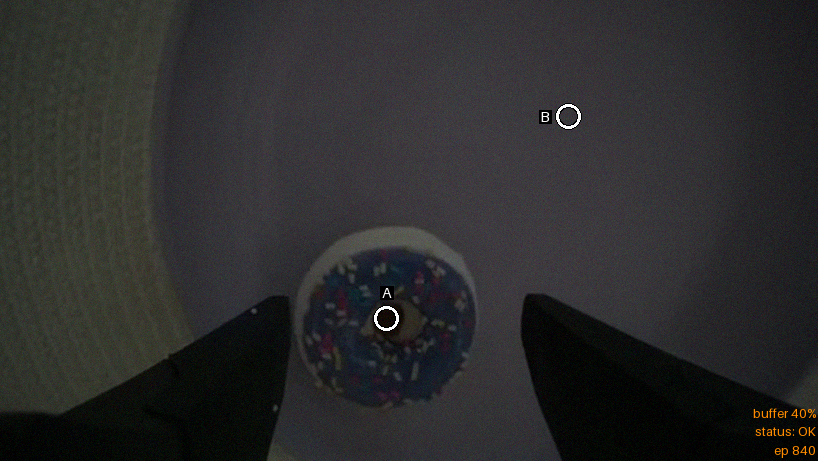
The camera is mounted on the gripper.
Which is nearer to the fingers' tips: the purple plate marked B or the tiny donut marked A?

The tiny donut.

